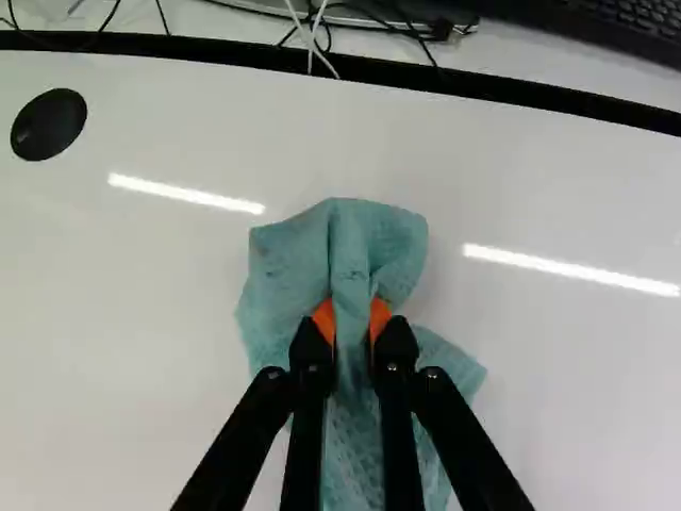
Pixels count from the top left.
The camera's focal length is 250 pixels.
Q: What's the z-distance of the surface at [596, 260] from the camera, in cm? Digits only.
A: 22.2
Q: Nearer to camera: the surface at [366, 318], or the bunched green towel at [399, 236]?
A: surface at [366, 318]
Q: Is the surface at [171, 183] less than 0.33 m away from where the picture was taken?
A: Yes.
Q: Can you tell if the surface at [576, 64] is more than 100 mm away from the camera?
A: Yes.
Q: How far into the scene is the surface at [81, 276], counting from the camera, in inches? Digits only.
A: 8.7
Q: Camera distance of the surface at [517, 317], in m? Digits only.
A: 0.212
